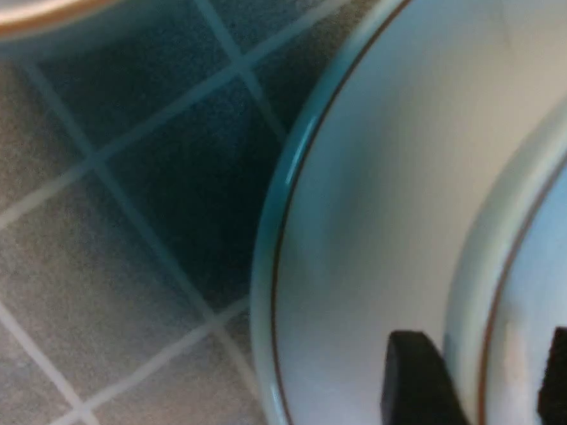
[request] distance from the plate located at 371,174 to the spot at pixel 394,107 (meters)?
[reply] 0.017 m.
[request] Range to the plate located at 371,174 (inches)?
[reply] 5.5 in.
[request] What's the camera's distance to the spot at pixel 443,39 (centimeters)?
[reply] 13.5 cm.
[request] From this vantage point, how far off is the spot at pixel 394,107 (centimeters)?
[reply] 13.6 cm.
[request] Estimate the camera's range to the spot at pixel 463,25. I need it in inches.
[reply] 5.3 in.
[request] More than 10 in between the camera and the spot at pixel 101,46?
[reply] No.
